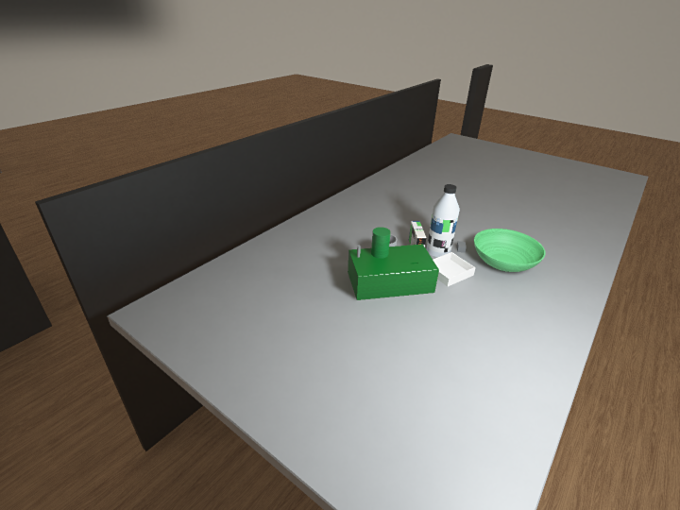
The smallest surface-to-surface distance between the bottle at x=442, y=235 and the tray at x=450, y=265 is 0.015 meters.
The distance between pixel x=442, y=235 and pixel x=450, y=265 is 0.082 meters.
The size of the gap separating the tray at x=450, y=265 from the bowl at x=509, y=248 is 0.036 meters.
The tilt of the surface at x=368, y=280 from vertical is 1°.
